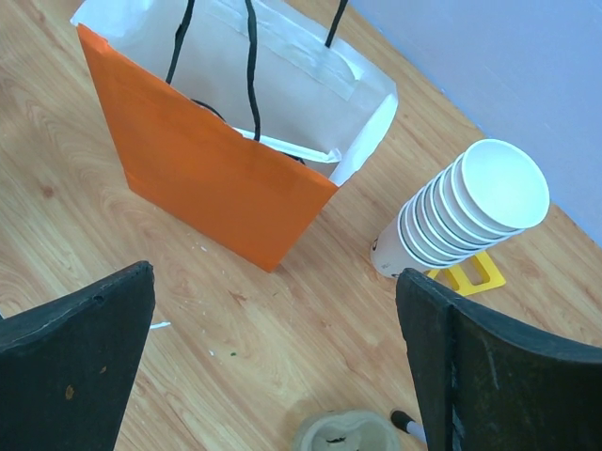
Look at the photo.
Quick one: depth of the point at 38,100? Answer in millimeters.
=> Somewhere near 512 millimeters.
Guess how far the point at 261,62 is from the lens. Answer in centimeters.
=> The camera is 37.3 centimeters from the point at 261,62.
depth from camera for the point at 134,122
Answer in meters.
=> It's about 0.330 meters away.
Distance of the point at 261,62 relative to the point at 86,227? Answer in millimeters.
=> It's about 287 millimeters.
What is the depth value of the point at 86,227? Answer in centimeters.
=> 47.3 centimeters from the camera.
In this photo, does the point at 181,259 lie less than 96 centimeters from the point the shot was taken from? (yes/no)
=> Yes.
